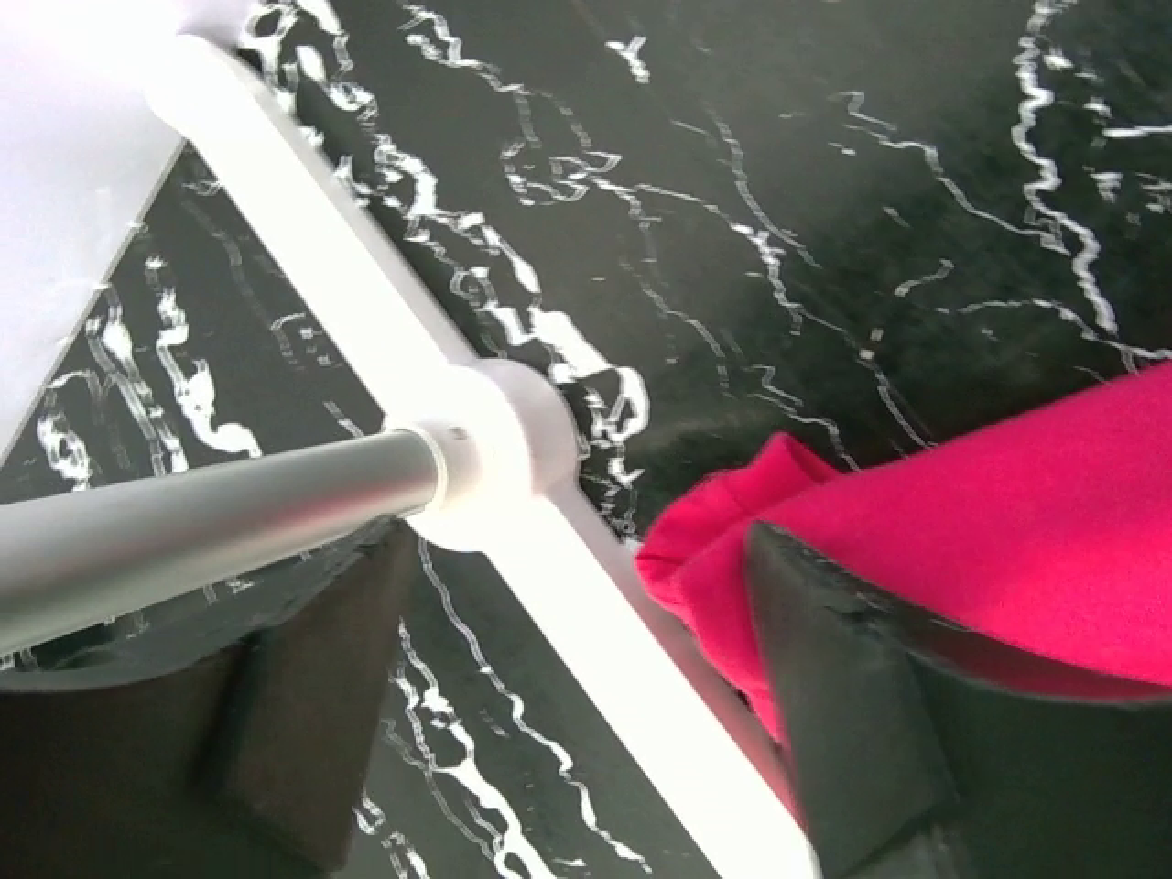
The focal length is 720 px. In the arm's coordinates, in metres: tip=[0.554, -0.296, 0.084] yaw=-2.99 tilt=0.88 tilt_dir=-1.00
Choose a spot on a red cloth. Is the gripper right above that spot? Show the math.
Red cloth: at (1022, 530)
Going straight down, the gripper lands at: (663, 504)
Error right in the image ≈ 0.081 m
Error up in the image ≈ 0.007 m, after correcting for the viewing angle (in raw pixels, the point is below the landing spot)
Image right, in the arm's axes = (cos(yaw), sin(yaw)) = (cos(-2.99), sin(-2.99)) = (-0.989, -0.151)
Image up, in the arm's axes = (-sin(yaw), cos(yaw)) = (0.151, -0.989)
Move = error right * image right + error up * image up = 0.081 * (-0.989, -0.151) + 0.007 * (0.151, -0.989) = (-0.079, -0.019) m
Goal = tip + move = (0.554, -0.296) + (-0.079, -0.019) = (0.475, -0.315) m
Distance to move = sqrt((-0.079)^2 + (-0.019)^2) = 0.081 m
Lined up (within 0.02 m)? 0.081 >= 0.02, so no
